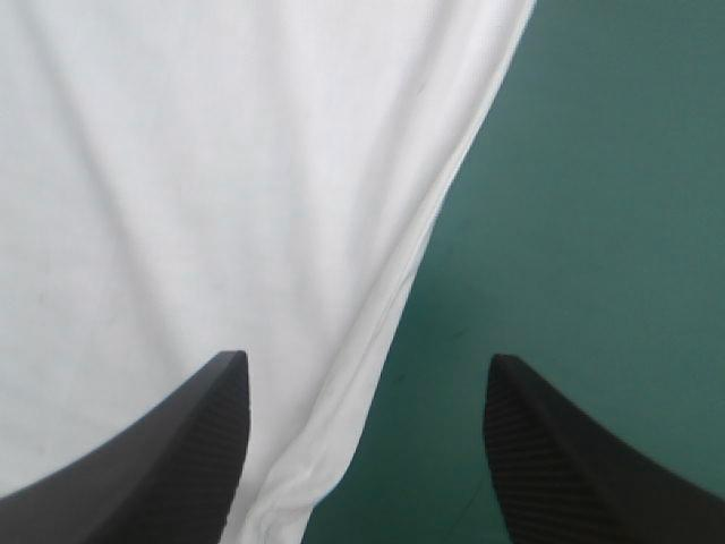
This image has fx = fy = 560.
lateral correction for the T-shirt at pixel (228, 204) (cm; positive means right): -6.0
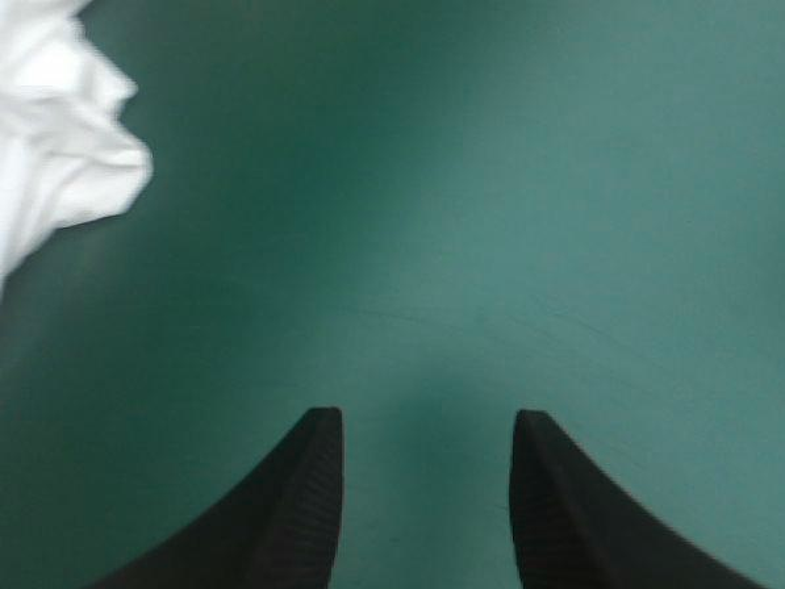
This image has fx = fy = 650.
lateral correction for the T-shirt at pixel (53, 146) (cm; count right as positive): -19.7
